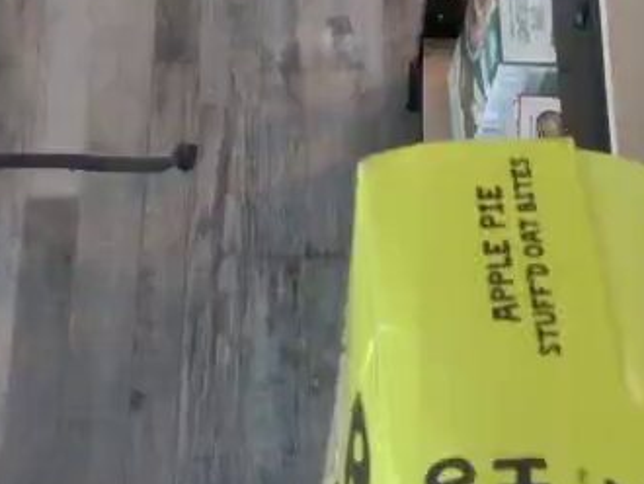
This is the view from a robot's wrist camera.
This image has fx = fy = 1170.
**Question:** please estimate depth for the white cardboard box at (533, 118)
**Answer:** 90.3 centimetres from the camera.

